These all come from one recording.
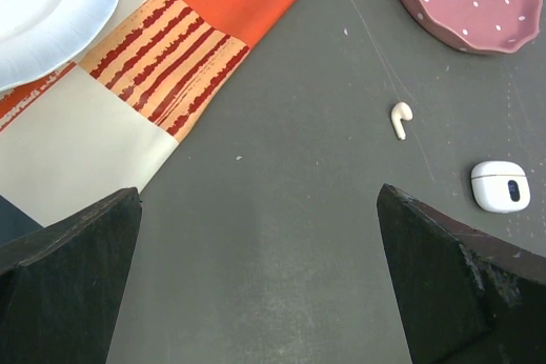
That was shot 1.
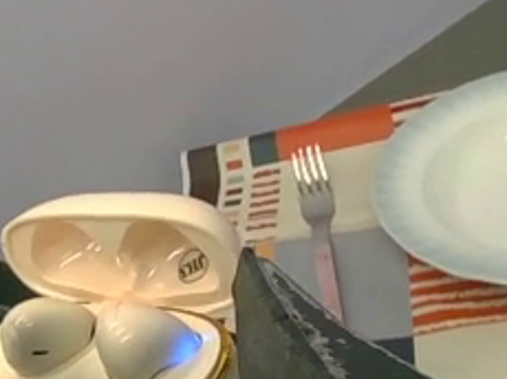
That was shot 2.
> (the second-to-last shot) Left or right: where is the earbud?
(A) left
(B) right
B
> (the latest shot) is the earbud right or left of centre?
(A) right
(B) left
B
